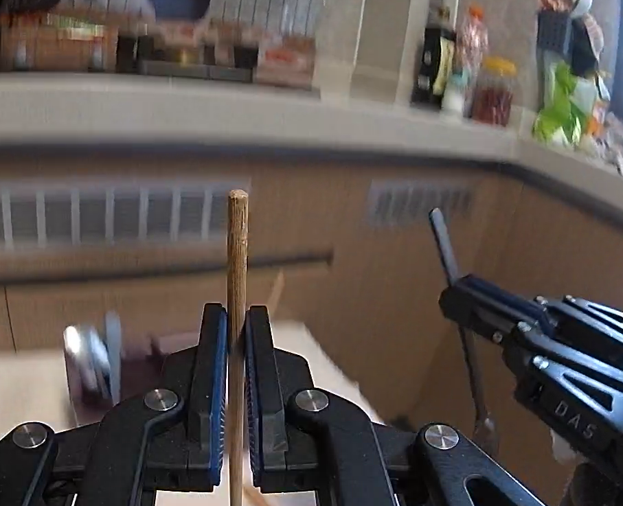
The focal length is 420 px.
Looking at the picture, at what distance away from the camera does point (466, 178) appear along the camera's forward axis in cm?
73.1

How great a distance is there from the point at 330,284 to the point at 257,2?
72.8 cm

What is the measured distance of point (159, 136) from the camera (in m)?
0.379

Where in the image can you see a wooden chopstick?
[236,262]

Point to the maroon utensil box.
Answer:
[156, 358]

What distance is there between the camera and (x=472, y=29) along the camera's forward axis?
91.7 cm

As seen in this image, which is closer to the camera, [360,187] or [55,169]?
[55,169]

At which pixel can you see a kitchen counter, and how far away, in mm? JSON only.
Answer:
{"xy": [94, 111], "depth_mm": 332}

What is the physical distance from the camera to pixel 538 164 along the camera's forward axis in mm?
705

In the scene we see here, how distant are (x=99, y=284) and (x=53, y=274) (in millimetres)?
58

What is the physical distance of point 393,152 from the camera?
23.58 inches

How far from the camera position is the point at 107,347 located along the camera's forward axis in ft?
1.108

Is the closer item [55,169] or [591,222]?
[55,169]

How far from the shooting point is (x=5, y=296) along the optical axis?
0.384 m

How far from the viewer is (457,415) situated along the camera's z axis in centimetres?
94.7

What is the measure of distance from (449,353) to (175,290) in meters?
0.701

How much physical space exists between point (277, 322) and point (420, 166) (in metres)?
0.325

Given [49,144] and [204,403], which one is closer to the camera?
[204,403]

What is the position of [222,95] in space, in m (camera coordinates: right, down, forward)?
(-0.086, -0.157, 0.394)

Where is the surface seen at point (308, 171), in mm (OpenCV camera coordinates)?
(-3, -102, 529)
